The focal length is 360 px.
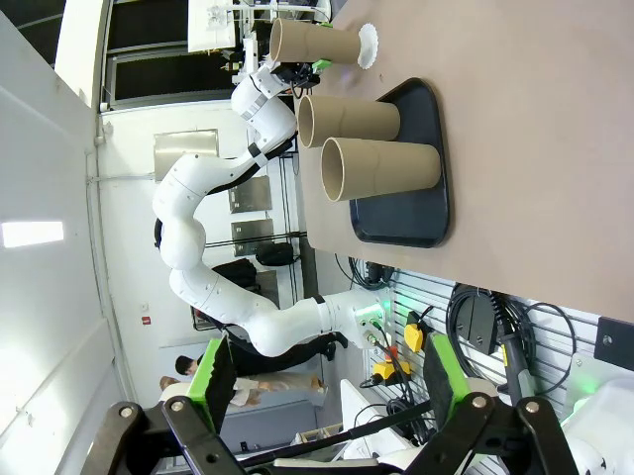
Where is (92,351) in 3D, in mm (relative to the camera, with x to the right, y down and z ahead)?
(-2184, 1008, 2911)

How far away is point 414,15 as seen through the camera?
0.47 m

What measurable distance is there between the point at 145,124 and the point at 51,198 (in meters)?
1.70

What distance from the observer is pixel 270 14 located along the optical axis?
275.1cm

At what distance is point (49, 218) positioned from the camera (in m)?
2.44

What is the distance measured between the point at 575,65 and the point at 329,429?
3608mm

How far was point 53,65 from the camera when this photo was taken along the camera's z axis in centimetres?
308.1

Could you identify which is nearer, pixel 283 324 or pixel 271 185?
pixel 283 324

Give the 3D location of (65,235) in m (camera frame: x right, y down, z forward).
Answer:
(-2.345, -0.120, 2.772)

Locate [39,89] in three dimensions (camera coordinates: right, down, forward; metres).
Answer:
(-2.348, -1.336, 2.150)

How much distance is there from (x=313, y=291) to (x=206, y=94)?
2.78 metres

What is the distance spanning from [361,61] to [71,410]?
9.956 feet

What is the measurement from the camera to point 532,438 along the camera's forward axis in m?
0.08

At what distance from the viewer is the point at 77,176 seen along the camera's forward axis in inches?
123.37

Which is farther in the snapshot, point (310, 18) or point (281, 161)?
point (281, 161)

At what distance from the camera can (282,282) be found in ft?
14.43

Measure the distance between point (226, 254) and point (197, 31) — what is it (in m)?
2.48

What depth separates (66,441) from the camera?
1.92 metres

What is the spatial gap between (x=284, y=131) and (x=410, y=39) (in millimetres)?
420

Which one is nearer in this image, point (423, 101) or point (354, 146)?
point (354, 146)

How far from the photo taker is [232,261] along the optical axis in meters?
4.00

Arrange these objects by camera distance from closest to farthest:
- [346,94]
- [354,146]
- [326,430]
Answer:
[354,146] < [346,94] < [326,430]

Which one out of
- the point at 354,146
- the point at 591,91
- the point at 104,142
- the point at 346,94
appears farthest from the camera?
the point at 104,142
